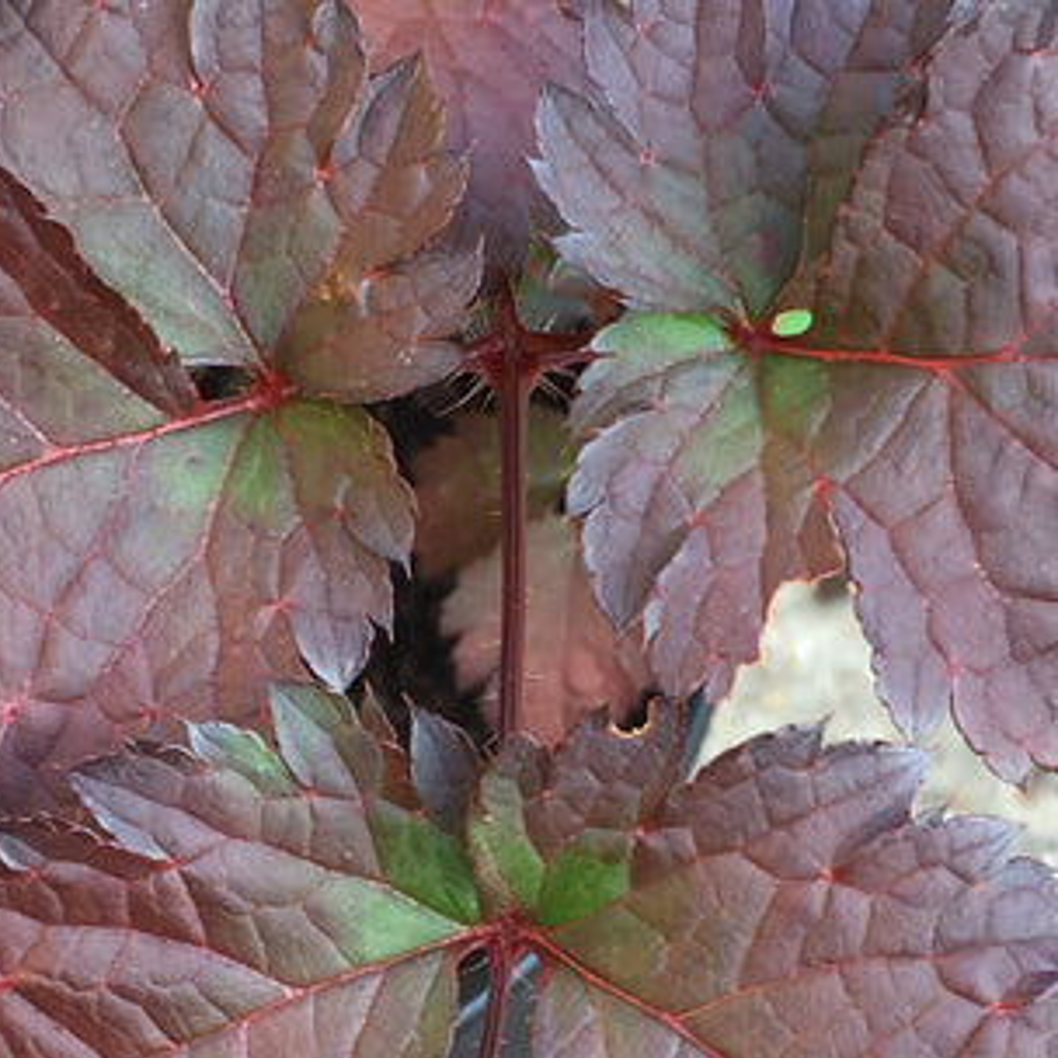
Q: The leaf stem at (x=513, y=492) from the red stem at (x=513, y=398), distance?
A: Roughly 0.3 in.
Q: What's the depth to the leaf stem at (x=513, y=492)?
A: Roughly 8.0 in.
Q: From the camera, how far is the red stem at (x=513, y=398)?
A: Roughly 8.1 in.
